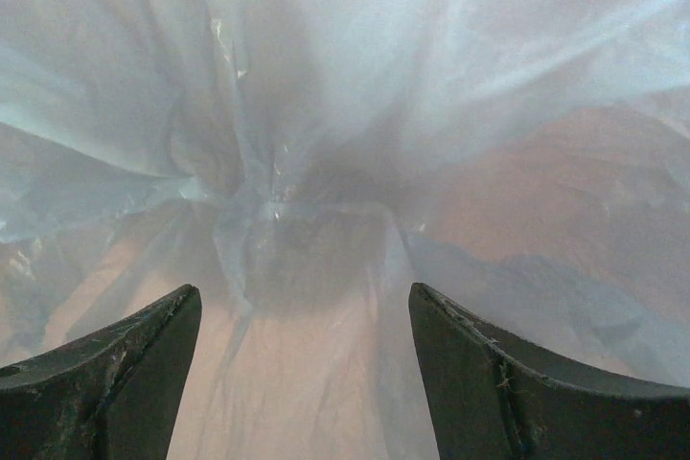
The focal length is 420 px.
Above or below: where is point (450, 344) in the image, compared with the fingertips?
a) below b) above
a) below
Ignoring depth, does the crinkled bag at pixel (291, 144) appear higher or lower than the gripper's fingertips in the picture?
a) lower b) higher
b) higher
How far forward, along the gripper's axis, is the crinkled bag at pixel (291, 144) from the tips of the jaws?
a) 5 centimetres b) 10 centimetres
b) 10 centimetres
